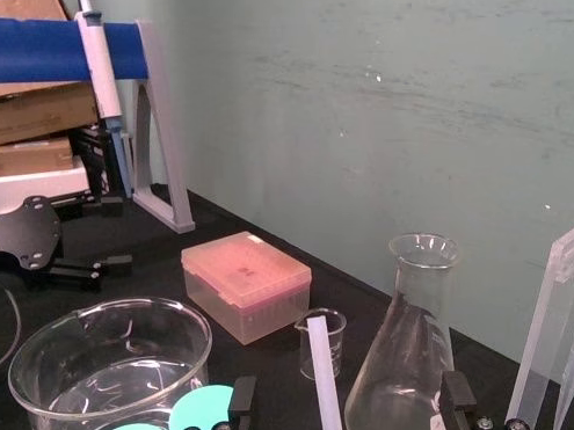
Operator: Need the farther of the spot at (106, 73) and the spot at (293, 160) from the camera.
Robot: the spot at (293, 160)
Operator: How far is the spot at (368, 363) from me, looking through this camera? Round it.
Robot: 31 centimeters
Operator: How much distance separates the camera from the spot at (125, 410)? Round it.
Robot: 19 centimeters
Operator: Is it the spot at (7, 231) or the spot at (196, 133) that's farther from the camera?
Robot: the spot at (196, 133)
